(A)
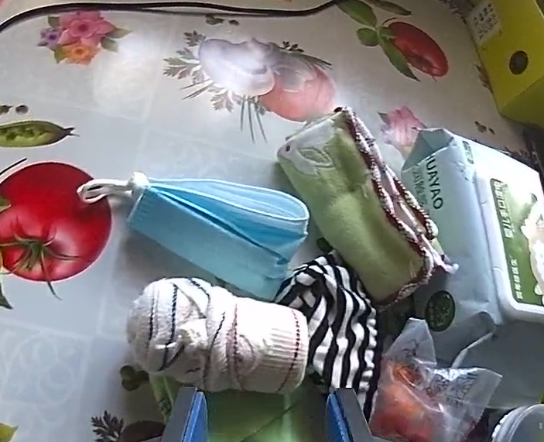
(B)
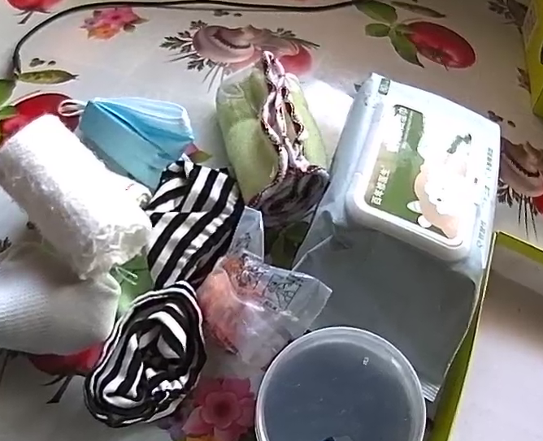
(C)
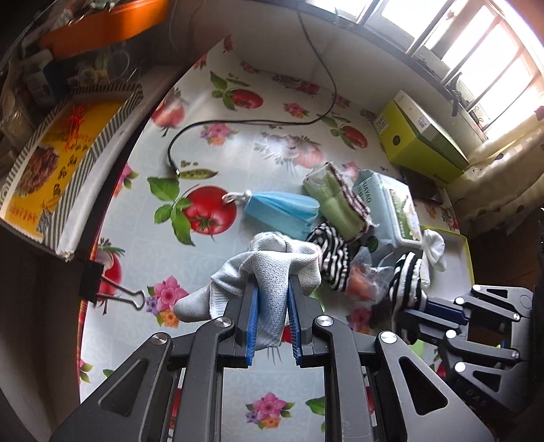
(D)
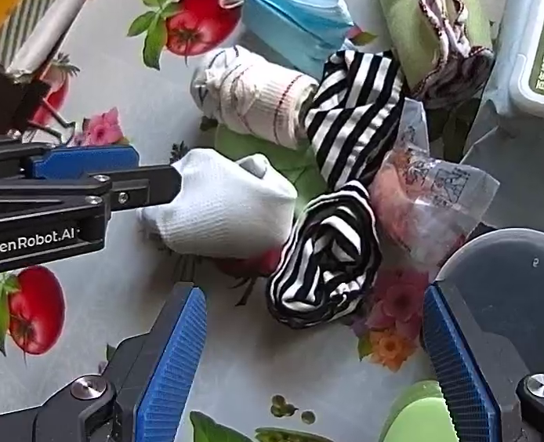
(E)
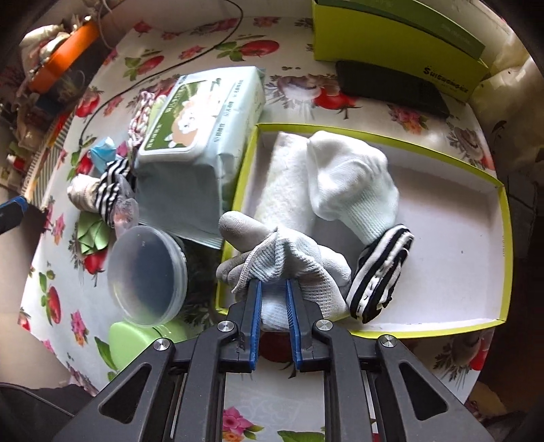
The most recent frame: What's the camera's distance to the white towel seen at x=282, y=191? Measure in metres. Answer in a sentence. From where the picture was taken, the white towel seen at x=282, y=191 is about 0.151 m away.
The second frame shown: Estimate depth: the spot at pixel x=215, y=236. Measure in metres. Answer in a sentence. The distance from the camera to the spot at pixel x=215, y=236 is 0.265 m.
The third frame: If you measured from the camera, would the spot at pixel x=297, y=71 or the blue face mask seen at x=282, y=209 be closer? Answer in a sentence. Of the spot at pixel x=297, y=71 and the blue face mask seen at x=282, y=209, the lower depth value goes to the blue face mask seen at x=282, y=209.
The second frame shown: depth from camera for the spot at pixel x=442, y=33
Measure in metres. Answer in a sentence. Along the camera's viewing axis, the spot at pixel x=442, y=33 is 0.437 m out.
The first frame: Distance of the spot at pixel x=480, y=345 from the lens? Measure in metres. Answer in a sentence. The spot at pixel x=480, y=345 has a depth from the camera of 0.236 m.
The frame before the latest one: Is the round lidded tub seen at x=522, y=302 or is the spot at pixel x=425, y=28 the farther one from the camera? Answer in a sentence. Between the round lidded tub seen at x=522, y=302 and the spot at pixel x=425, y=28, the more distant from the lens is the spot at pixel x=425, y=28.
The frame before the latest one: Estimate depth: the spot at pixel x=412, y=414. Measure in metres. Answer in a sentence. The distance from the camera to the spot at pixel x=412, y=414 is 0.171 m.
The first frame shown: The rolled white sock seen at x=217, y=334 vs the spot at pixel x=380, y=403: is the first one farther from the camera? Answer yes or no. no
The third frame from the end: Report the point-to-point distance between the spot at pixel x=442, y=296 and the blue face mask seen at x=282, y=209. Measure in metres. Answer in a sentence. The actual distance between the spot at pixel x=442, y=296 and the blue face mask seen at x=282, y=209 is close to 0.385 m.
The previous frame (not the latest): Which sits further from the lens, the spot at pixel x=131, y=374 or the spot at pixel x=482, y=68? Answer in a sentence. Looking at the spot at pixel x=482, y=68 and the spot at pixel x=131, y=374, the one further back is the spot at pixel x=482, y=68.
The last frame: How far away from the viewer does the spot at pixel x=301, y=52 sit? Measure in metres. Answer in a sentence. The spot at pixel x=301, y=52 lies at roughly 0.231 m from the camera.
